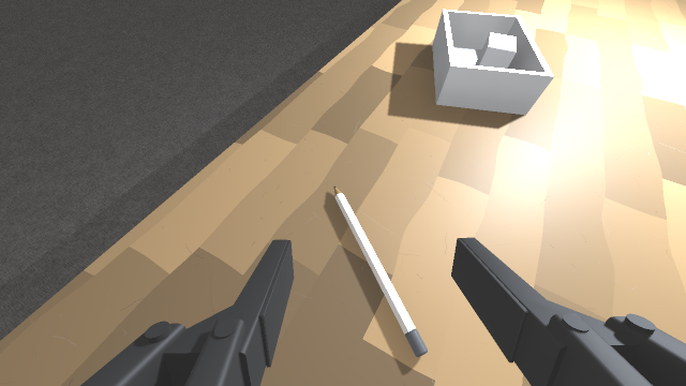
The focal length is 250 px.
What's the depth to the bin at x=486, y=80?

11 in

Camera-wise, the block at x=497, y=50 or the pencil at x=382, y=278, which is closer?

the pencil

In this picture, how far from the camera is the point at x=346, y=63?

15 in

